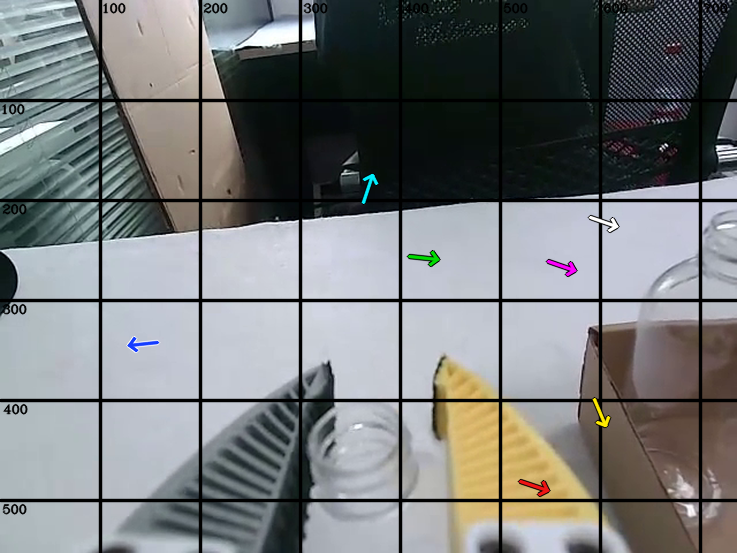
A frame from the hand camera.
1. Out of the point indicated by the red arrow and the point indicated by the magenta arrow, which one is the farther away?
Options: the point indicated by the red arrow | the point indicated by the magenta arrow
the point indicated by the magenta arrow
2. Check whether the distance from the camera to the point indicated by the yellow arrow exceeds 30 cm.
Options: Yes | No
No
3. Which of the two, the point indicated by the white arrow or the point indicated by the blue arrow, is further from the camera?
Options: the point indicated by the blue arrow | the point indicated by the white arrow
the point indicated by the white arrow
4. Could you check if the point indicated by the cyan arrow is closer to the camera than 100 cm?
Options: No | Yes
Yes
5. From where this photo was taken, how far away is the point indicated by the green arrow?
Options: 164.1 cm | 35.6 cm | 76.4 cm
35.6 cm
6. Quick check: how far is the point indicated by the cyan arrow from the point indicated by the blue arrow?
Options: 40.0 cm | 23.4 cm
40.0 cm
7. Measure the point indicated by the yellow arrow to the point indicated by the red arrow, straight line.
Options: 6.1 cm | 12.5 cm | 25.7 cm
12.5 cm
